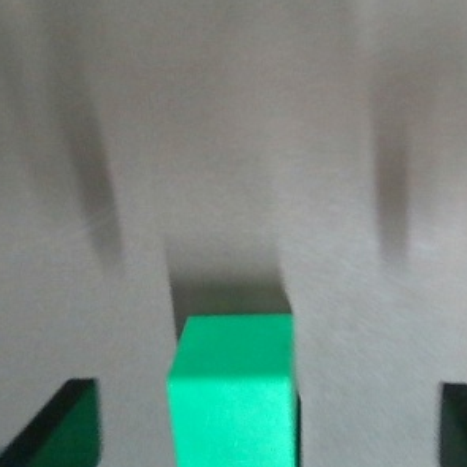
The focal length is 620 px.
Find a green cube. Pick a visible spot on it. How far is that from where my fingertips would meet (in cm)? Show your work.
Where the fingertips would meet: pixel (270, 425), depth ≈ 16.4 cm
Green cube: pixel (231, 393), depth ≈ 16.3 cm
Ahead = object depth - fingertip depth = 16.3 - 16.4 = -0.1 cm
Right of the fingertips ≈ -1.0 cm
Down from the fingertips ≈ -0.9 cm
Distance = √(ahead² + right² + down²) = √((-0.1)² + (-1.0)² + (-0.9)²) = 1.3 cm
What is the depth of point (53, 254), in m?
0.200
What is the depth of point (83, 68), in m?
0.180
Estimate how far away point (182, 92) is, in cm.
18.3
